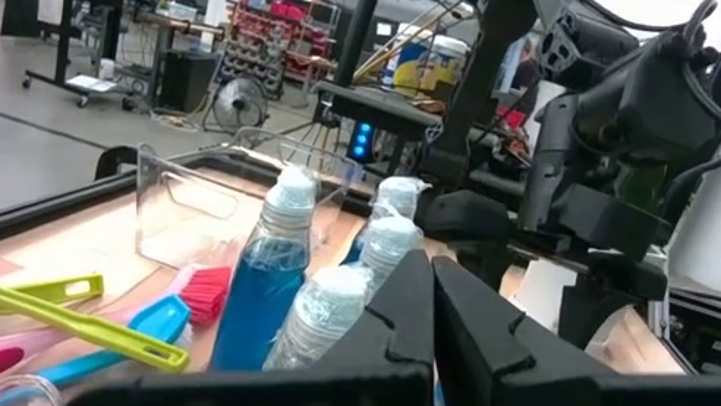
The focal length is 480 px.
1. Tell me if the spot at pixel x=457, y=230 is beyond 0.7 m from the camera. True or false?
False.
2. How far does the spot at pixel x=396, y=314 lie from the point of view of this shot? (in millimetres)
75 mm.
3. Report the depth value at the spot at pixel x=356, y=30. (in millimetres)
1038 mm.
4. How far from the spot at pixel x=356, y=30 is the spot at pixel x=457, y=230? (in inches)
31.6 in.
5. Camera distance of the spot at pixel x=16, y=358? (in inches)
12.4 in.
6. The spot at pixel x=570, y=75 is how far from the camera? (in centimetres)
33.0 cm.
